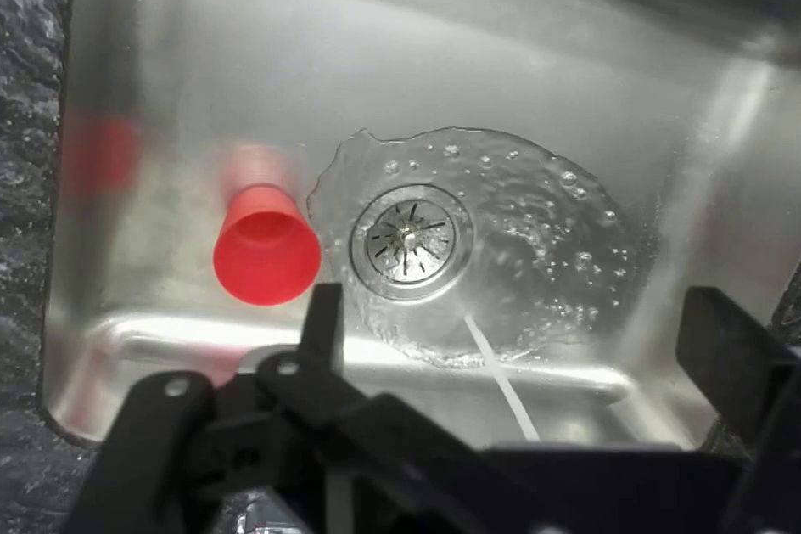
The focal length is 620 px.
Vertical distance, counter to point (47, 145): 0.0 inches.
